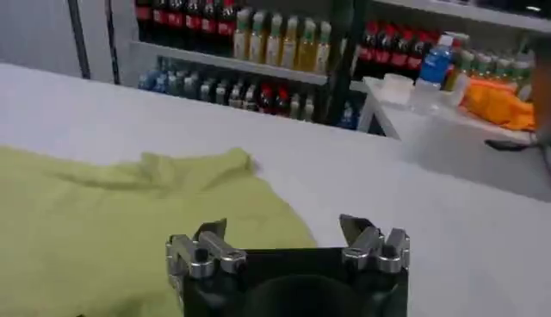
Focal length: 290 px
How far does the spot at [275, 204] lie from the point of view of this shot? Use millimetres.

358 mm

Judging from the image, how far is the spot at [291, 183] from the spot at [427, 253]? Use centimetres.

19.0 cm

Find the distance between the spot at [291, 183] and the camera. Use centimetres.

40.9 cm

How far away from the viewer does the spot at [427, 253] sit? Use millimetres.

333 mm

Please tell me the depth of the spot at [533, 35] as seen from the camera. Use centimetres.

136.2 cm

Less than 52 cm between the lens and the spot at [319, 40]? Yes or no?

no

